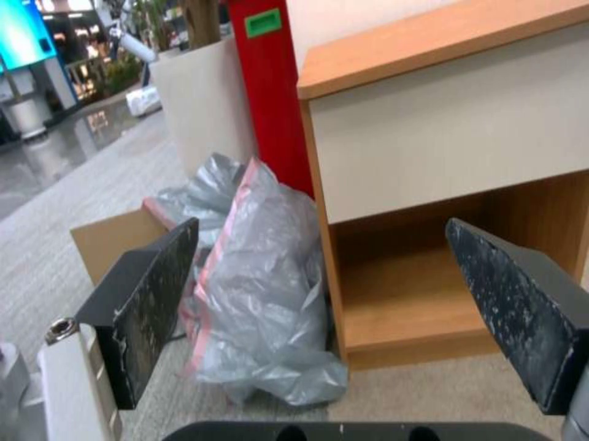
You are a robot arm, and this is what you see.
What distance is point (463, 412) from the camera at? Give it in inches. Close to 19.4 inches.
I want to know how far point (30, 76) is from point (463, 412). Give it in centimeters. I'd say 606.4 centimeters.
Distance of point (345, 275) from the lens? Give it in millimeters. Depth: 687 millimeters.
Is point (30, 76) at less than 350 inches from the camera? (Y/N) Y.
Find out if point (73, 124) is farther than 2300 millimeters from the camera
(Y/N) Y.
